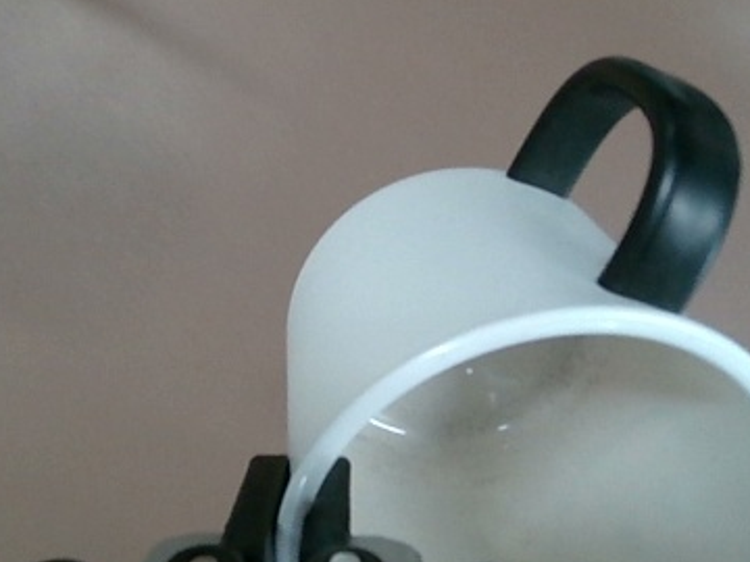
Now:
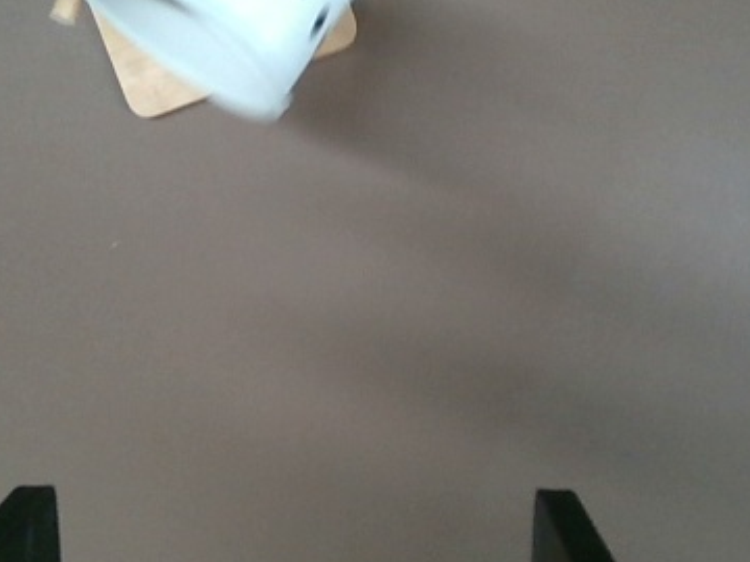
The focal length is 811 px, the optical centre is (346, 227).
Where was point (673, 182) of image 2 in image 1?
[357, 179]
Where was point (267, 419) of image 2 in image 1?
out of view
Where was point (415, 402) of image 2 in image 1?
[1, 401]
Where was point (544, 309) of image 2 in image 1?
[182, 307]
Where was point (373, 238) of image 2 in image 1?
out of view
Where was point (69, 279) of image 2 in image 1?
out of view
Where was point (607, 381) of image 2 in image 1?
[248, 413]
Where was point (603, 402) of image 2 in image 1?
[240, 439]
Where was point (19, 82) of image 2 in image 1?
out of view
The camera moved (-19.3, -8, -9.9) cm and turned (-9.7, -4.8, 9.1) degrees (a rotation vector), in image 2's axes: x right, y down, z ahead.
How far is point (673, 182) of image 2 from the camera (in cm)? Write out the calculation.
Match in image 1: (357, 179)
Lens distortion: small
Corrected for the turn = (357, 179) rotated by (9.7, 4.8, -9.1) degrees = (407, 32)
Parallax in x = 407 - 673 = -266 px
Pixels from centre = 407 - 346 = 61 px
Depth = (focal length · move right - pixels from centre · move ahead) / parallax = (811 · (-19.3) - 61 · (-9.9)) / (-266) = (-15652.3 - (-603.9)) / (-266) = -15048.4 / (-266) = 56.6 cm
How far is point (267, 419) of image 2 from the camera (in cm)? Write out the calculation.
Match in image 1: out of view, so can't triangulate
Depth ≈ 57.8 cm
